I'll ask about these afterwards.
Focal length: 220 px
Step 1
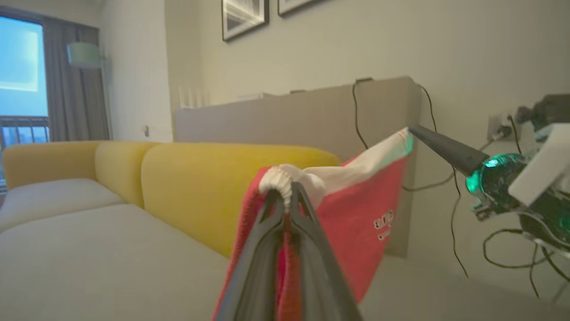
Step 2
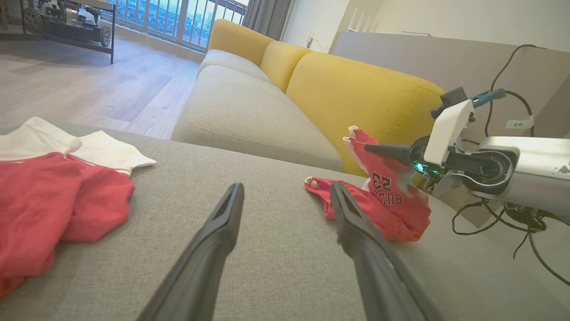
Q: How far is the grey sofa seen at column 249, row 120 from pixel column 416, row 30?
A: 134.0 cm
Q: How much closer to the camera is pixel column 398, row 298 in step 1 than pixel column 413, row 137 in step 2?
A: 26.4 cm
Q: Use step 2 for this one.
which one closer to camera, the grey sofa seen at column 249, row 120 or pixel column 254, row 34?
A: the grey sofa seen at column 249, row 120
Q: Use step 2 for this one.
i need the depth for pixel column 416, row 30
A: 133.0 cm
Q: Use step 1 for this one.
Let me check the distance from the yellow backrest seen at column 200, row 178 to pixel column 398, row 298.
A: 69.9 cm
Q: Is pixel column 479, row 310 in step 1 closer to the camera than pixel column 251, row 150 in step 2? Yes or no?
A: yes
